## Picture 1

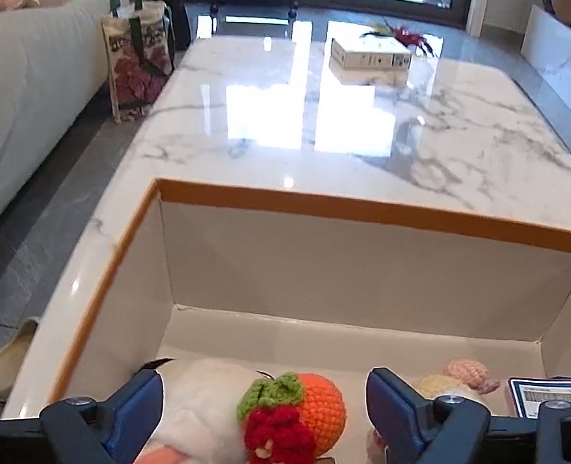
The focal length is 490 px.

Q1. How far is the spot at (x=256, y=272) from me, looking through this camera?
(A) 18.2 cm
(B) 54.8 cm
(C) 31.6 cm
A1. C

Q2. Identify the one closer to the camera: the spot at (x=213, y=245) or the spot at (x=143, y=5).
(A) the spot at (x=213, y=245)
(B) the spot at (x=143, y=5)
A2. A

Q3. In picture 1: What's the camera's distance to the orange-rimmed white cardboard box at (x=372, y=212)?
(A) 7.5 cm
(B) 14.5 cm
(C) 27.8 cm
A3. C

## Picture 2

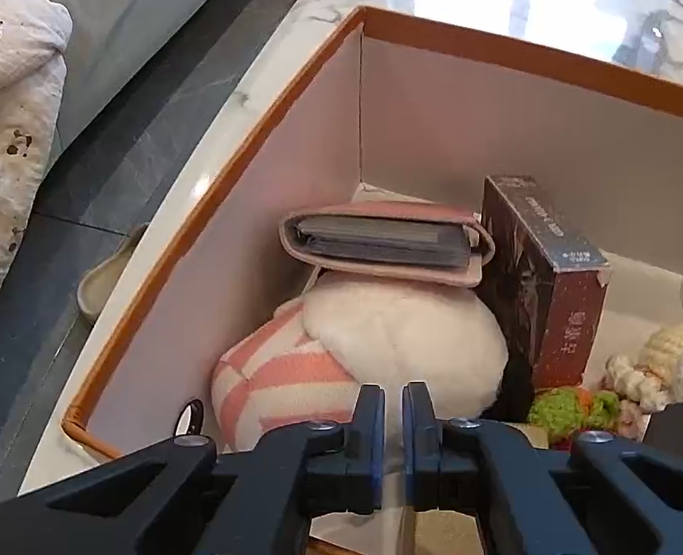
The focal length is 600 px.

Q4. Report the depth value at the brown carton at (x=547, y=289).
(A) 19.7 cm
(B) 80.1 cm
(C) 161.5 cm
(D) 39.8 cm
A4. A

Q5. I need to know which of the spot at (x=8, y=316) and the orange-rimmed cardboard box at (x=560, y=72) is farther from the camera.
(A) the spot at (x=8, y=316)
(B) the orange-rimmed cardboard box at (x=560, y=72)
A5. A

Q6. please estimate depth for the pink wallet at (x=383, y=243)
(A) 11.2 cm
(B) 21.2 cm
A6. B

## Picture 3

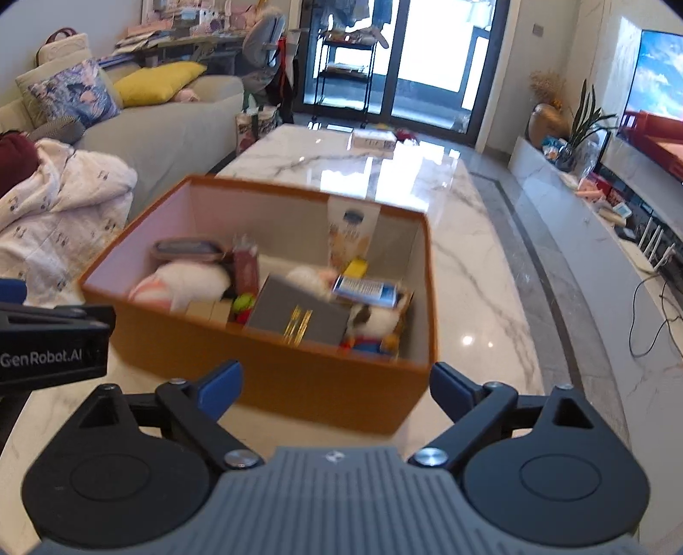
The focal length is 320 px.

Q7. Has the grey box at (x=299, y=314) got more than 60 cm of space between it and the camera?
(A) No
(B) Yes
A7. A

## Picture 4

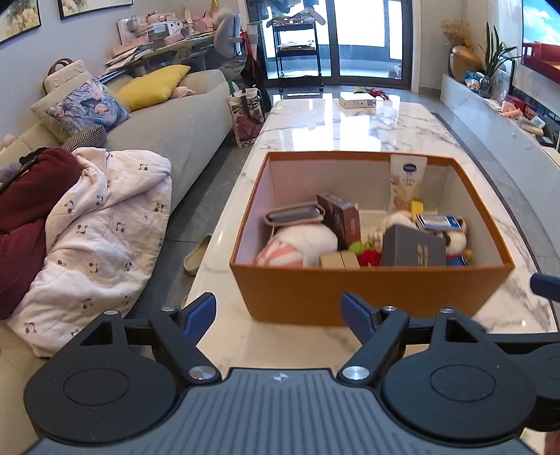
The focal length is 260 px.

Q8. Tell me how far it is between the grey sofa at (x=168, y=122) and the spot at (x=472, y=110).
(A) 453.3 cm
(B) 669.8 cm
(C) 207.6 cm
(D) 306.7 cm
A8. C

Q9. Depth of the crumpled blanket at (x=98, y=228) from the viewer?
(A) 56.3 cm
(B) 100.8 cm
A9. A

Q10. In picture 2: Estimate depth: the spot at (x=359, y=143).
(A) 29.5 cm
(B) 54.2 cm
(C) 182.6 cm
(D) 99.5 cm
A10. A

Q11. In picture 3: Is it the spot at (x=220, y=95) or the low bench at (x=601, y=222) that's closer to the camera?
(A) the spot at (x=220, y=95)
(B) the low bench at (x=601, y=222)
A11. B

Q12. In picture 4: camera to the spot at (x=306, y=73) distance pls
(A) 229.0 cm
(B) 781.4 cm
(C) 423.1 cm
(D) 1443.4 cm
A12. A

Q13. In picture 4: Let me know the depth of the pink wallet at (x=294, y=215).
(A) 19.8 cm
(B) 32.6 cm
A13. B

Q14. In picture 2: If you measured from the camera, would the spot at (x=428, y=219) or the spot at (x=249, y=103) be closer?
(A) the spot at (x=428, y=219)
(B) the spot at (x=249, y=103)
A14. A

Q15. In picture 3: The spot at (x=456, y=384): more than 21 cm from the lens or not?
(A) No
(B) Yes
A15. A

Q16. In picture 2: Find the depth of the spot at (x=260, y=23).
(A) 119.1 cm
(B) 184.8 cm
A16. A

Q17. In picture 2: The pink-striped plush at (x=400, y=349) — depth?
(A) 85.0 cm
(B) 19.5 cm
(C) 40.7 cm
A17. B

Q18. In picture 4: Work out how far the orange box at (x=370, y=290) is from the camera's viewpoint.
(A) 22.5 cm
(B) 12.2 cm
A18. A

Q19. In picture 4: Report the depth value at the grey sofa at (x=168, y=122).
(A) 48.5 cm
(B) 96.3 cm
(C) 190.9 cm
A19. B

